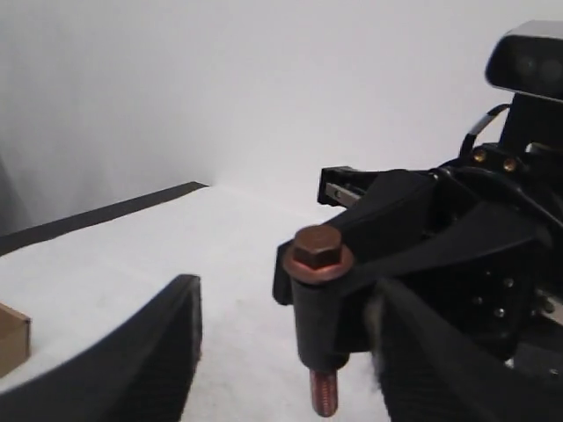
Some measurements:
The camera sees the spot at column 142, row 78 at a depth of 38.0 in.
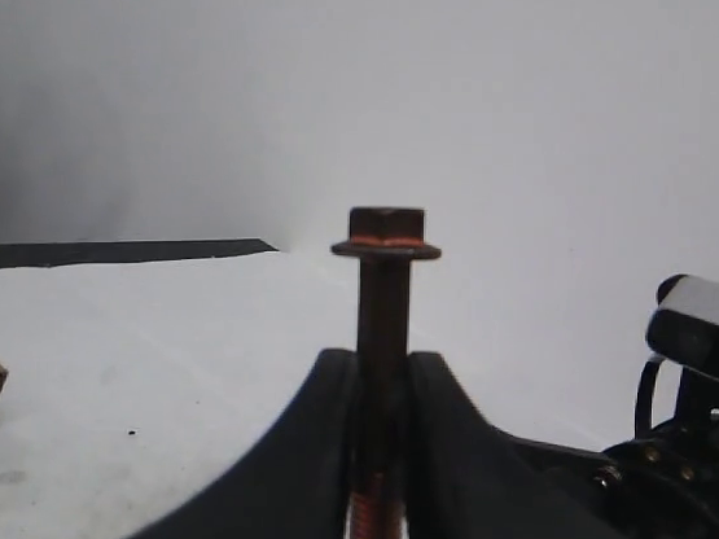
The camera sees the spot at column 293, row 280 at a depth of 32.6 in.
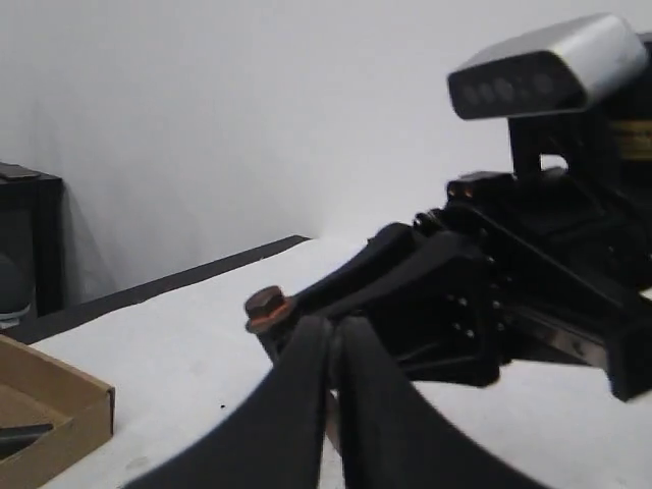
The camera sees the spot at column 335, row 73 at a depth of 31.7 in.
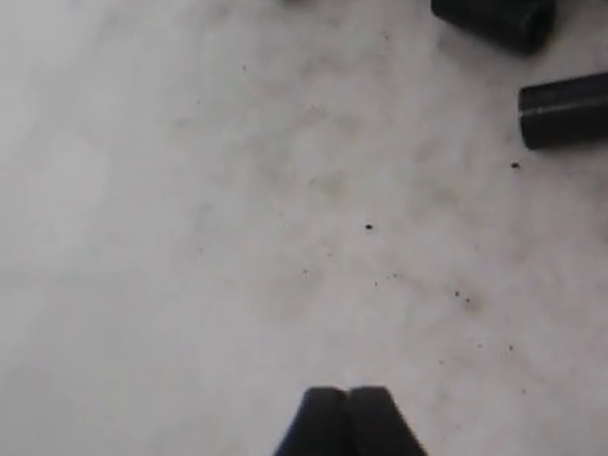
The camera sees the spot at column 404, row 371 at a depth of 8.3 in.
